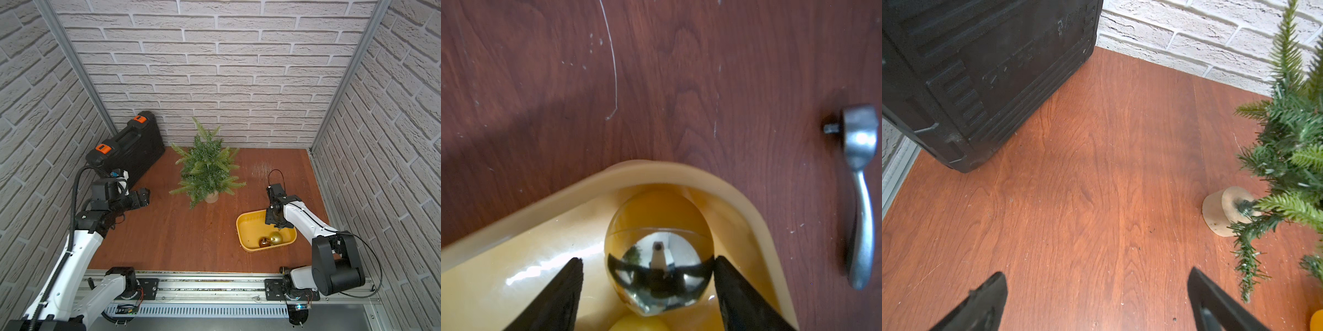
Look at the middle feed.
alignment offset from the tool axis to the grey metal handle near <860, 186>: right: 0.147 m, up: 0.016 m
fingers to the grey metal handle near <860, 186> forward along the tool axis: 0.048 m
